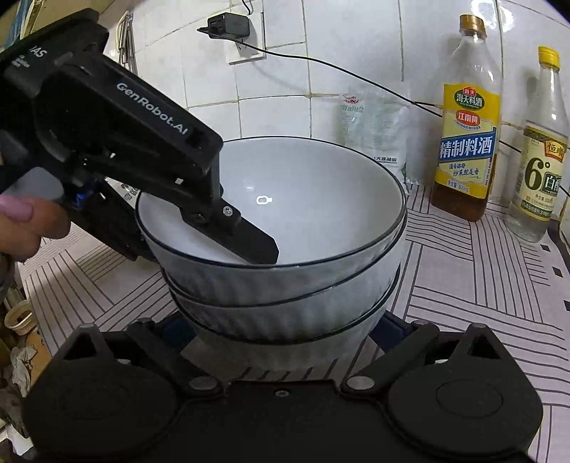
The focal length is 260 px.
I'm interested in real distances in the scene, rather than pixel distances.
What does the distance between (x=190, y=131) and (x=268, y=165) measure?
7.2cm

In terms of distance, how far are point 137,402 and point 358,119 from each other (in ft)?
1.131

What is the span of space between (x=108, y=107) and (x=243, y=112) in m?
0.395

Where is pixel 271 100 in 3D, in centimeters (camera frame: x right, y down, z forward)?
(-1.8, -23.8, 38.6)

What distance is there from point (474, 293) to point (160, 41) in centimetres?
69.9

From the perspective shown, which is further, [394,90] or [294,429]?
[394,90]

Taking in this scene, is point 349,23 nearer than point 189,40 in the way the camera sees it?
Yes

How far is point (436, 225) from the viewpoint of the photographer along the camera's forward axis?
24.1cm

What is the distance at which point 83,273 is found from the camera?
202 mm

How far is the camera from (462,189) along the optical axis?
24.1cm

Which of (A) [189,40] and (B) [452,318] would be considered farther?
(A) [189,40]

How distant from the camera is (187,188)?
0.362ft

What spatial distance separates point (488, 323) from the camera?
0.432ft

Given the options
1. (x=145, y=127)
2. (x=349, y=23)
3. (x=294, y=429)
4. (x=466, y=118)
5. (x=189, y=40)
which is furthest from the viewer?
(x=189, y=40)

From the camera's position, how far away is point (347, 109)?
0.304 m

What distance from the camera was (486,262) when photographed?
18.6 centimetres

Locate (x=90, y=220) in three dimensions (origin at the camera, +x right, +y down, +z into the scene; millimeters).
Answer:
(-122, -17, 136)

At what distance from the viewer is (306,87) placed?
0.347 m

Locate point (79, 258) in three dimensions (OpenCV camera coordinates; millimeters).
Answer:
(-219, 13, 225)

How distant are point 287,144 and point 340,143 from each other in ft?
0.821

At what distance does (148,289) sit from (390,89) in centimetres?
35.9

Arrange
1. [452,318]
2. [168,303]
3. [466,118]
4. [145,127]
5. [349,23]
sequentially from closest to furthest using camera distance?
[145,127]
[452,318]
[168,303]
[466,118]
[349,23]

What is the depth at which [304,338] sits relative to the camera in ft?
0.283
